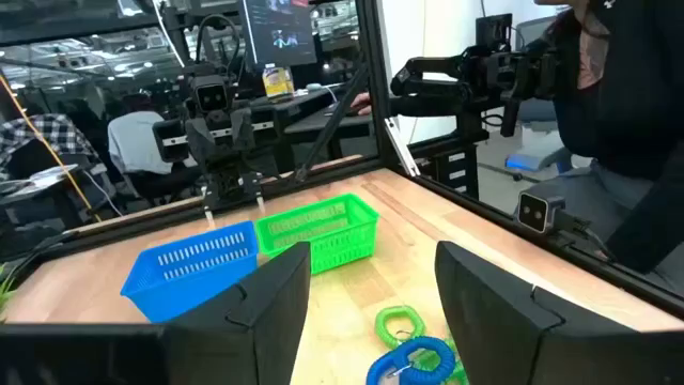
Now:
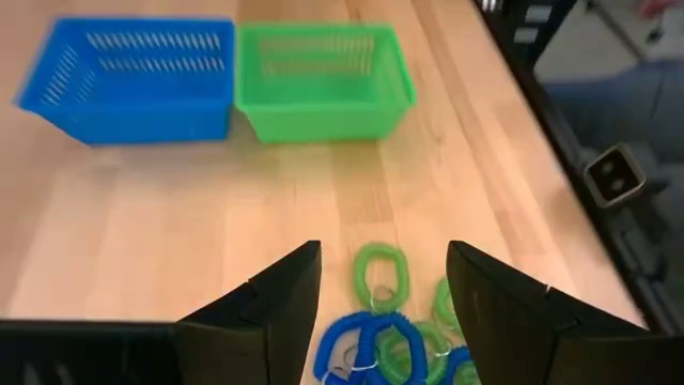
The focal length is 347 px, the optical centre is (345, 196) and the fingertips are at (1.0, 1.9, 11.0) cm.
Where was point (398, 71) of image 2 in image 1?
[362, 209]
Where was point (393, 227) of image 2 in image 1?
[397, 297]
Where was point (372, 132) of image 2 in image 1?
[360, 249]
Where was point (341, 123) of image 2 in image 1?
[335, 246]
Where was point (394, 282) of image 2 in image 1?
[411, 327]
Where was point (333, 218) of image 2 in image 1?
[351, 308]
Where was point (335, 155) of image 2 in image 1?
[340, 274]
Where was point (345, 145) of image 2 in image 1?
[346, 267]
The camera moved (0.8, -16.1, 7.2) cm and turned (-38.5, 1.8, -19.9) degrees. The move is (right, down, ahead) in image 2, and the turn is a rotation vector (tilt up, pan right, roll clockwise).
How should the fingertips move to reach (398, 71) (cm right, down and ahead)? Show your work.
Match in image 1: (362, 209)
Lens distortion: small
Corrected for the turn = (362, 209) rotated by (38.5, -1.8, 19.9) degrees = (395, -48)
Disparity in y = -48 - 71 = -119 px
Pixels from centre = -48 - 196 = -244 px
Depth = (focal length * move down - pixels from centre * move ahead) / disparity = (347 * (-16.1) - (-244) * 7.2) / (-119) = (-5586.7 - (-1756.8)) / (-119) = -3829.9 / (-119) = 32.2 cm
Right of the camera = (x - centre x) * depth / focal length = (398 - 345) * 32.2 / 347 = 4.9 cm
Down from the camera = (y - centre y) * depth / focal length = (71 - 196) * 32.2 / 347 = -11.6 cm
From the fingertips = (right, down, depth) - fingertips = (4.9, -11.6, 32.2) - (1.0, 1.9, 11.0) = (3.9, -13.5, 21.2) cm
Would closing now pinch that exact spot? no
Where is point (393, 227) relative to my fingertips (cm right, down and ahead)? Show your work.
Match in image 1: (397, 297)
Lens distortion: small
Corrected for the turn = (397, 297) rotated by (38.5, -1.8, 19.9) degrees = (391, 70)
Disparity in y = 70 - 227 = -157 px
Pixels from centre = 70 - 196 = -126 px
Depth = (focal length * move down - pixels from centre * move ahead) / disparity = (347 * (-16.1) - (-126) * 7.2) / (-157) = (-5586.7 - (-907.2)) / (-157) = -4679.5 / (-157) = 29.8 cm
Right of the camera = (x - centre x) * depth / focal length = (393 - 345) * 29.8 / 347 = 4.1 cm
Down from the camera = (y - centre y) * depth / focal length = (227 - 196) * 29.8 / 347 = 2.7 cm
From the fingertips = (right, down, depth) - fingertips = (4.1, 2.7, 29.8) - (1.0, 1.9, 11.0) = (3.1, 0.8, 18.8) cm
Would closing now pinch that exact spot? no
